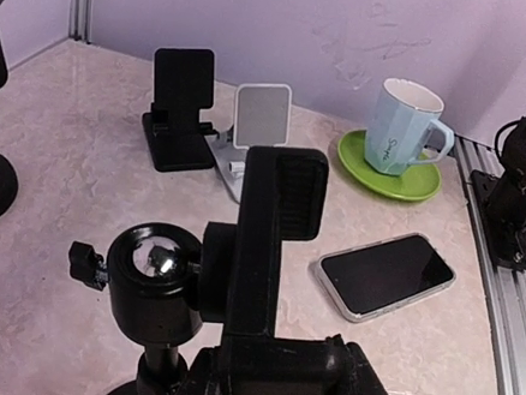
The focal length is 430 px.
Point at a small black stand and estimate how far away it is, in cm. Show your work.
Pixel: (184, 71)
Opposite edges: (178, 49), (178, 169)
Span in the image = 169 - 49 = 120 px
Actual span ≈ 13.4 cm
Distance = focal length * actual span / span in the image = 430 * 13.4 / 120 = 48.0 cm
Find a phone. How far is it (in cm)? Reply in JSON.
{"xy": [374, 279], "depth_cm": 39.0}
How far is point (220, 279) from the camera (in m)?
0.103
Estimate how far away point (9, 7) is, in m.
0.544
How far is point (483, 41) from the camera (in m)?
0.622
